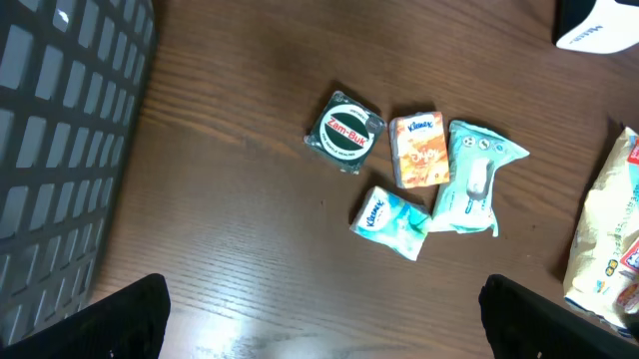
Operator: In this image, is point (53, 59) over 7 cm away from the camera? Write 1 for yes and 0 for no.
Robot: 1
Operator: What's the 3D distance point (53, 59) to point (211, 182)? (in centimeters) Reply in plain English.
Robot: The distance separating point (53, 59) and point (211, 182) is roughly 18.3 cm.
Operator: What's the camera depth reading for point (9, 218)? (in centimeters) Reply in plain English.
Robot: Relative to the camera, point (9, 218) sits at a depth of 15.7 cm.
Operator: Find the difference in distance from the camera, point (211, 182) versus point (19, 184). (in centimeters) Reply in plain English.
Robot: Depth-wise, point (211, 182) exceeds point (19, 184) by 17.2 cm.
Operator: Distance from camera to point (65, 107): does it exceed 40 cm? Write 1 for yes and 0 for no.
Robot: 0
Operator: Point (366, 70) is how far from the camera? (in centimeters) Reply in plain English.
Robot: The camera sees point (366, 70) at a depth of 35.1 cm.
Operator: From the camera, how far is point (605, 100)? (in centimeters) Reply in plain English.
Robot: From the viewpoint of this photo, point (605, 100) is 39.2 cm away.
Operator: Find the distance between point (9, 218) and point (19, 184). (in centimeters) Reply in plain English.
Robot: The actual distance between point (9, 218) and point (19, 184) is close to 1.7 cm.
